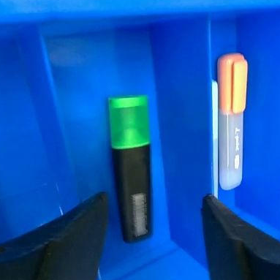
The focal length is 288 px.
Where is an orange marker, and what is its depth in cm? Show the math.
Location: (232, 122)
Edge pixels: (232, 53), (232, 188)
Size in pixels = 188 - 53 = 135 px
Physical size ≈ 11.8 cm
Distance = focal length * physical size / size in pixels = 288 * 11.8 / 135 = 25.2 cm
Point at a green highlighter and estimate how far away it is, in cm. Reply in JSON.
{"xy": [130, 166], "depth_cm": 19.3}
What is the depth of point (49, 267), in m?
0.077
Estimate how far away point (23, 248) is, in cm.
7.7
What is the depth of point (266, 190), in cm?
25.4
